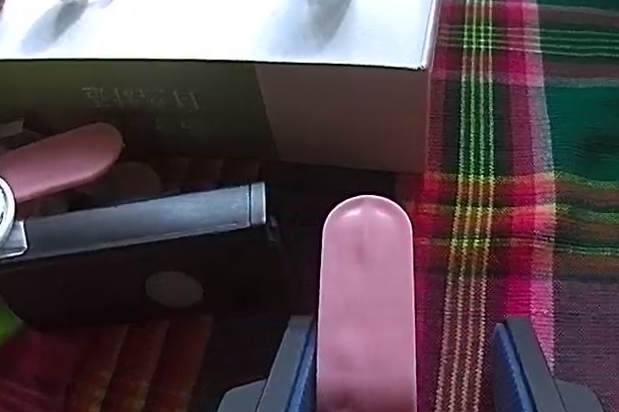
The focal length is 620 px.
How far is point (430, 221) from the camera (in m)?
0.149
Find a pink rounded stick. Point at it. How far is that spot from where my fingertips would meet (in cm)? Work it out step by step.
Where the fingertips would meet: at (407, 350), depth ≈ 12.9 cm
Pink rounded stick: at (365, 287), depth ≈ 11.0 cm
Forward = object depth - fingertip depth = 11.0 - 12.9 = -1.9 cm
Right of the fingertips ≈ -0.8 cm
Down from the fingertips ≈ -1.7 cm
Distance = √(forward² + right² + down²) = √((-1.9)² + (-0.8)² + (-1.7)²) = 2.7 cm
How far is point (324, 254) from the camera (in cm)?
11.5
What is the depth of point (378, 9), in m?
0.198
